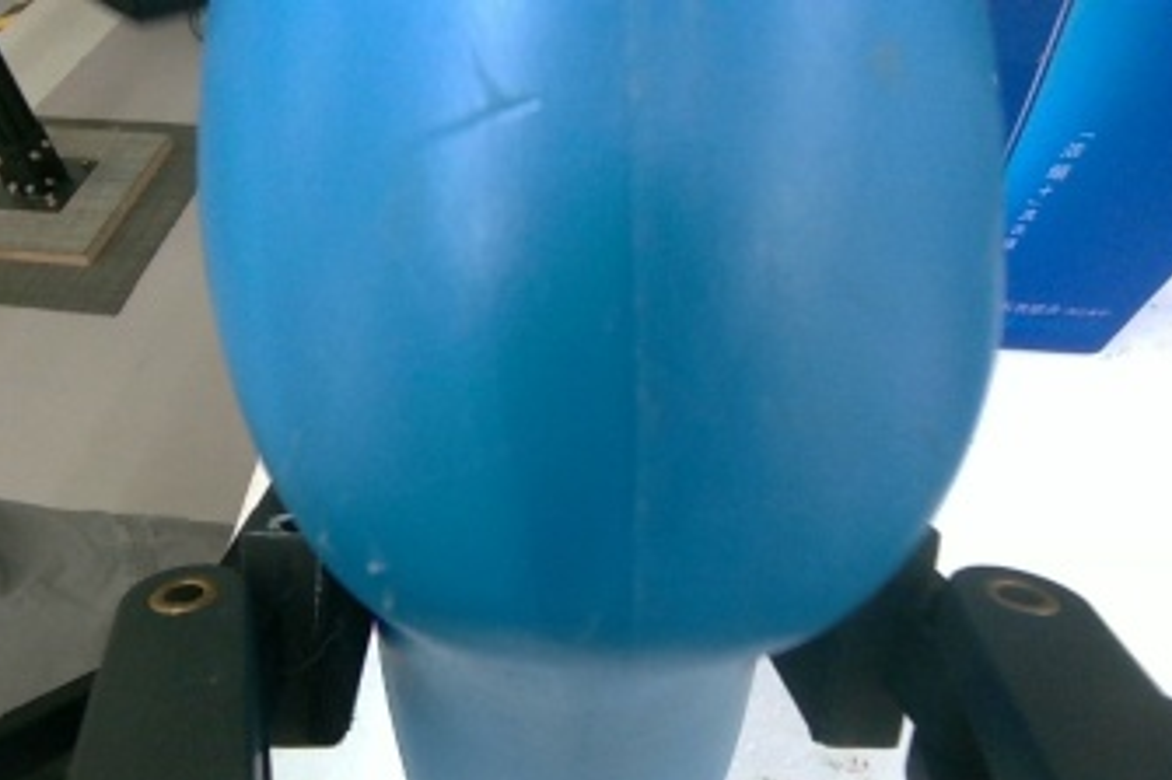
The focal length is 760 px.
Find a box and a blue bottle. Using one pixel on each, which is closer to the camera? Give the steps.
Box: pixel (1107, 61), depth: about 25.3 cm
Blue bottle: pixel (603, 225), depth: about 4.5 cm
Compare the depths: 4.5 < 25.3
Closer: blue bottle
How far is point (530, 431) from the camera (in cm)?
5.1
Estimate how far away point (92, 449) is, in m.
1.187
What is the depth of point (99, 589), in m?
0.396
